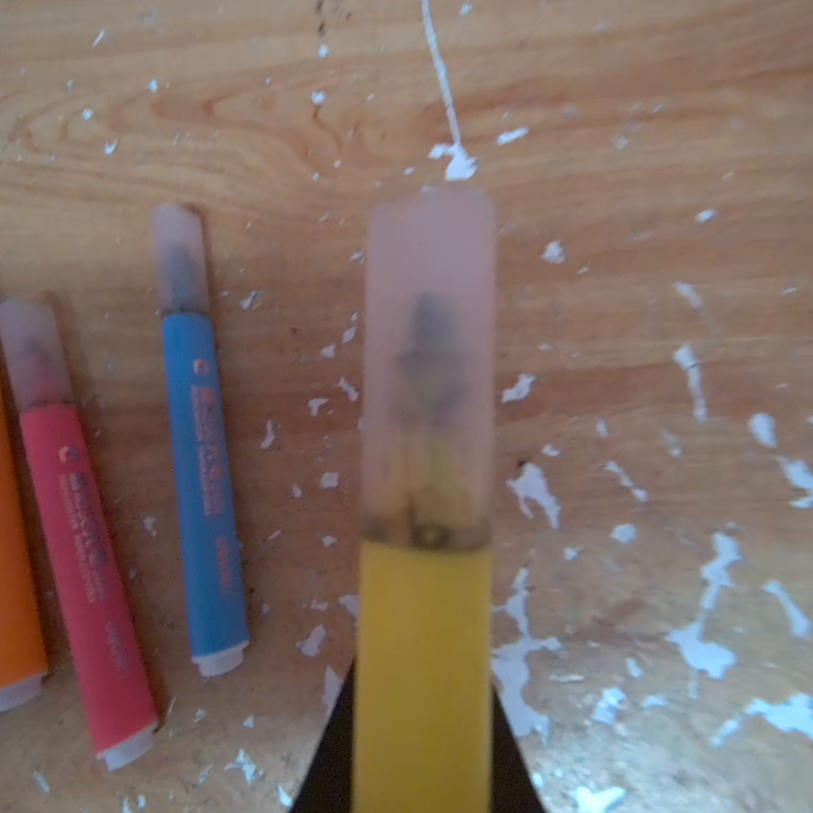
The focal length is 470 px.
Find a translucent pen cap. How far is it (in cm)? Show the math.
Location: (27, 325)
Edge pixels: (21, 300), (45, 404)
Span in the image = √((45 − 21)² + (404 − 300)²) = 107 px
True span ≈ 3.5 cm
Depth = focal length × true span ÷ span in the image = 470 × 3.5 ÷ 107 = 15.4 cm
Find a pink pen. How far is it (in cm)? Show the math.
Location: (107, 655)
Edge pixels: (19, 300), (132, 760)
Span in the image = √((132 − 19)² + (760 − 300)²) = 474 px
True span ≈ 13.6 cm
Depth = focal length × true span ÷ span in the image = 470 × 13.6 ÷ 474 = 13.5 cm
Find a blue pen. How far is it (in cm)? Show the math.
Location: (209, 547)
Edge pixels: (178, 205), (222, 673)
Span in the image = √((222 − 178)² + (673 − 205)²) = 470 px
True span ≈ 13.7 cm
Depth = focal length × true span ÷ span in the image = 470 × 13.7 ÷ 470 = 13.7 cm
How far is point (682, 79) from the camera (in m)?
0.164
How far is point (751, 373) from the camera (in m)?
0.144
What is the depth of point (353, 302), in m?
0.158
